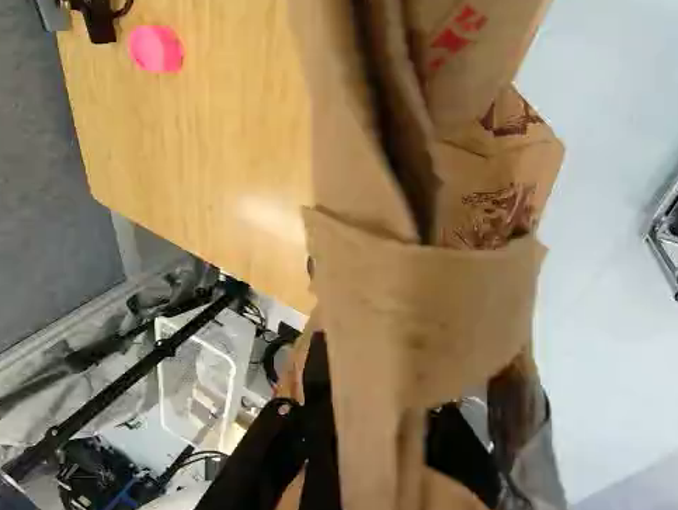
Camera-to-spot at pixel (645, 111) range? around 735 mm
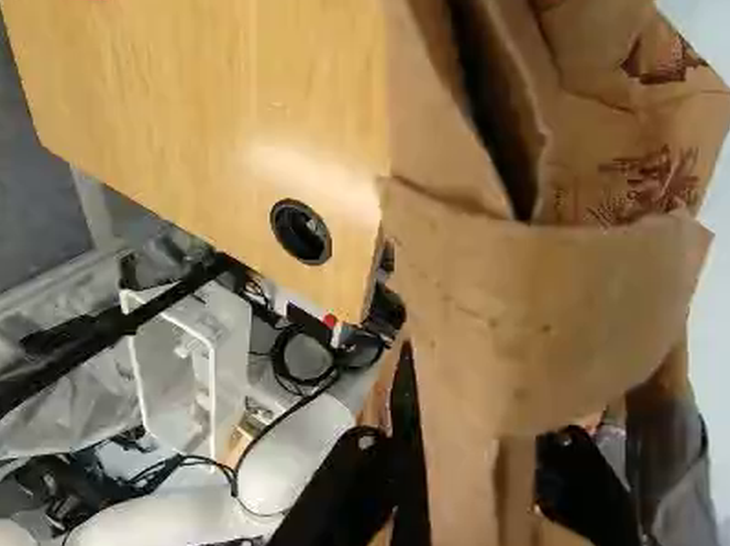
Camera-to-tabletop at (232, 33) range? around 459 mm
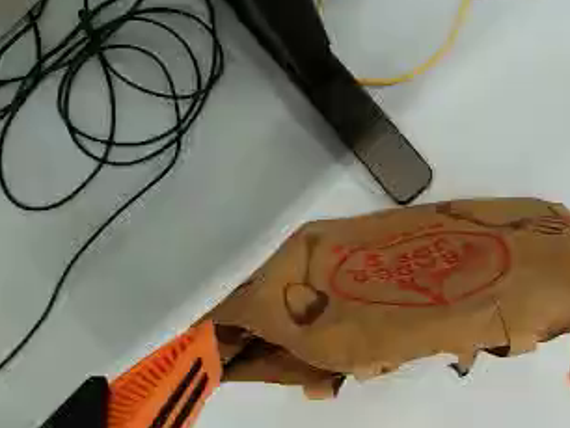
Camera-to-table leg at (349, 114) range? around 612 mm
